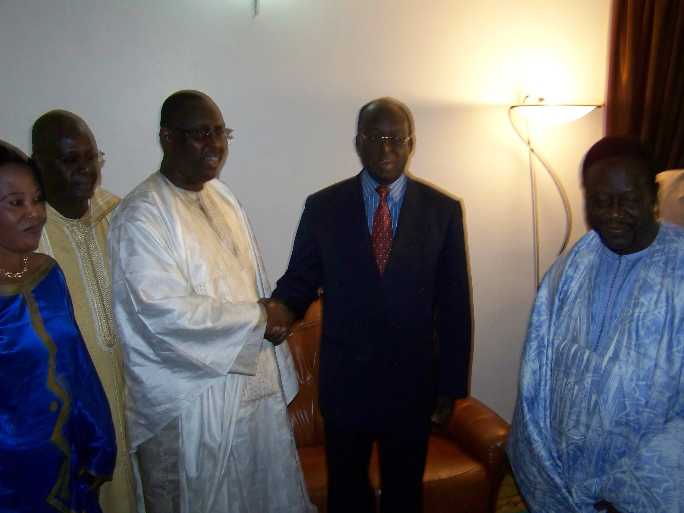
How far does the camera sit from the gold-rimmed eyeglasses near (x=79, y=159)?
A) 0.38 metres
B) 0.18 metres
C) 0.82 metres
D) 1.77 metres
D)
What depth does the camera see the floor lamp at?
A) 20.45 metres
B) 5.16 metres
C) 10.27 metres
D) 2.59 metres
D)
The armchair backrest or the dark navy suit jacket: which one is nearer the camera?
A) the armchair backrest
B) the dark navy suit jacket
B)
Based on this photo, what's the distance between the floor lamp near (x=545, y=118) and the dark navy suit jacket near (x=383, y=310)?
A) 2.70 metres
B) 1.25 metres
B)
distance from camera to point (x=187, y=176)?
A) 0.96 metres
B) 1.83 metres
B)
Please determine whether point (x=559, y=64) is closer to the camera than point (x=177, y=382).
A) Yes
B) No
B)
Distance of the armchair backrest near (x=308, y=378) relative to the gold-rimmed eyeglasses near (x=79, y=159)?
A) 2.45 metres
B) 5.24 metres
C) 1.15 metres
C)
